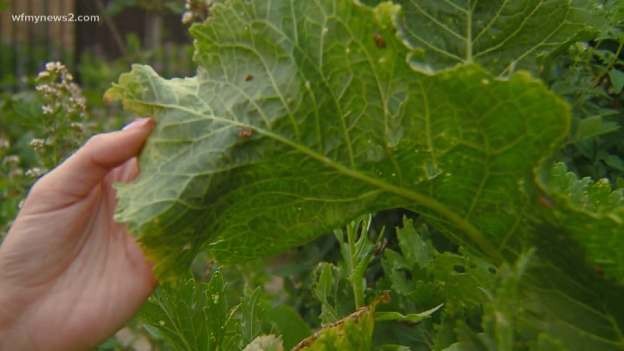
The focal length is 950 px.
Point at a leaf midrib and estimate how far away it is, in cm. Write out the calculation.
Pixel: (366, 180)
Edges: (128, 98), (503, 258)
Size in pixels = sqrt((503 - 128)**2 + (258 - 98)**2) = 408 px
Physical size ~ 23.1 cm
Depth = focal length * physical size / size in pixels = 950 * 23.1 / 408 = 53.8 cm
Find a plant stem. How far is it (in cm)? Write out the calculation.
Pixel: (354, 266)
Edges: (351, 226), (358, 308)
Size in pixels = sqrt((358 - 351)**2 + (308 - 226)**2) = 82 px
Physical size ~ 5.5 cm
Depth = focal length * physical size / size in pixels = 950 * 5.5 / 82 = 63.7 cm
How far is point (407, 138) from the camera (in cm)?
51.7
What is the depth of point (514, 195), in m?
0.509
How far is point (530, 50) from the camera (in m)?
0.567
